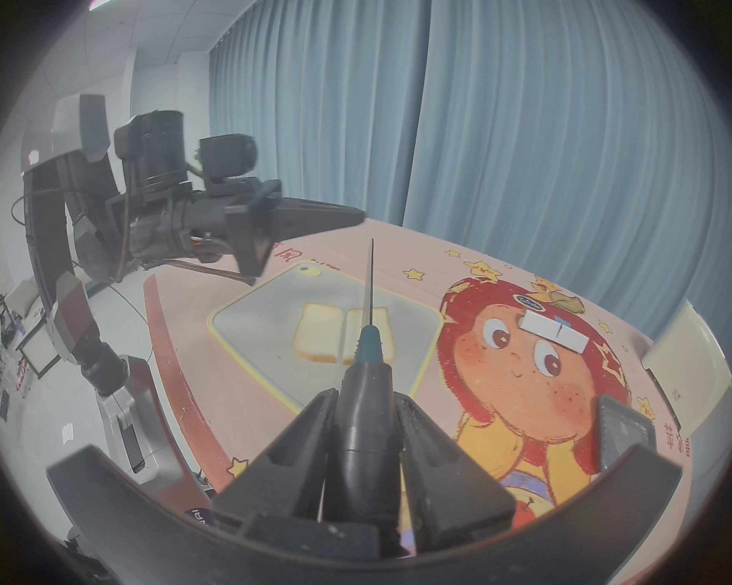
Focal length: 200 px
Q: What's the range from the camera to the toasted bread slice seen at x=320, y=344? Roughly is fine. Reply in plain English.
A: Its depth is about 192 millimeters.
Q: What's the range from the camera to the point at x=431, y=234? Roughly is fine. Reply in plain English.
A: Its depth is about 984 millimeters.
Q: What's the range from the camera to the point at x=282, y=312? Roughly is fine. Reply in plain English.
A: Its depth is about 239 millimeters.
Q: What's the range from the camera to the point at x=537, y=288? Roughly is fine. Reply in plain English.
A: Its depth is about 341 millimeters.
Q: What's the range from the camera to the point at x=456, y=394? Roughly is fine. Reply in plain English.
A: Its depth is about 167 millimeters.
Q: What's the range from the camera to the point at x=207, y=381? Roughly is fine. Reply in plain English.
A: Its depth is about 153 millimeters.
